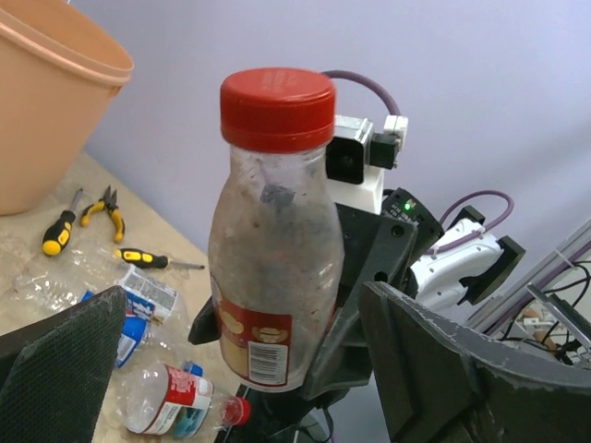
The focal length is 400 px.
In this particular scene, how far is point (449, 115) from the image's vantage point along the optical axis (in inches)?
27.83

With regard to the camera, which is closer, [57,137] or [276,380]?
[276,380]

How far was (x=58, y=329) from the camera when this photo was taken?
0.092 metres

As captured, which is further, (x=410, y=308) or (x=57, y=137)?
(x=57, y=137)

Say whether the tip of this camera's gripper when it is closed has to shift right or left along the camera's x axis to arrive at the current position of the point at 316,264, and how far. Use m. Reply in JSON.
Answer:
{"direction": "right", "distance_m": 0.025}

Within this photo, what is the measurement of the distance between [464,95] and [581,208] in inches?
11.08

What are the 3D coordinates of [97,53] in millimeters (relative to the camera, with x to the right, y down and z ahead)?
(-286, -242, 554)

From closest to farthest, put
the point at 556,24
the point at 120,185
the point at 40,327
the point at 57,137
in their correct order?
1. the point at 40,327
2. the point at 57,137
3. the point at 556,24
4. the point at 120,185

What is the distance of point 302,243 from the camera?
5.98 inches

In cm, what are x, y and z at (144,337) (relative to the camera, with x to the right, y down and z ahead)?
(-17.2, 13.2, 44.0)

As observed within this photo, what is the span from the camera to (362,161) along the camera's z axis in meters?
0.262

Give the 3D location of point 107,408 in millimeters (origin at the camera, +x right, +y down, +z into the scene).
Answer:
(-195, 194, 397)

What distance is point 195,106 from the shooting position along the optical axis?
776 millimetres

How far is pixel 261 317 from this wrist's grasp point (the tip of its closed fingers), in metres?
0.021

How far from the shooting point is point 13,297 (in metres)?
0.418

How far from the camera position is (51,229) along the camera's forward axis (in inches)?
20.09

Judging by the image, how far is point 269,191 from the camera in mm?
140

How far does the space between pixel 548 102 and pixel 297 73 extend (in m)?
0.699

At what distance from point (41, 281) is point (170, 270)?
0.815ft

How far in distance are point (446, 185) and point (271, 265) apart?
25.68 inches

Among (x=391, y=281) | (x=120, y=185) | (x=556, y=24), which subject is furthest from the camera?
(x=120, y=185)

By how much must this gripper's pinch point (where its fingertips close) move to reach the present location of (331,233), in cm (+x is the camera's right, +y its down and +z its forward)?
(3.2, -2.0, 1.5)

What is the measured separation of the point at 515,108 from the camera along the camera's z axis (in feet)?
2.261

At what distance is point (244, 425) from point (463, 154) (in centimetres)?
56.4

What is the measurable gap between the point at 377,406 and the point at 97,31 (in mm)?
793

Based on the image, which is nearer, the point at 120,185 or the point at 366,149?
the point at 366,149

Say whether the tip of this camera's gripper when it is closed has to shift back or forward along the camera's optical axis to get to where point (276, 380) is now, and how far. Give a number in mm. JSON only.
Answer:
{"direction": "forward", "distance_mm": 37}
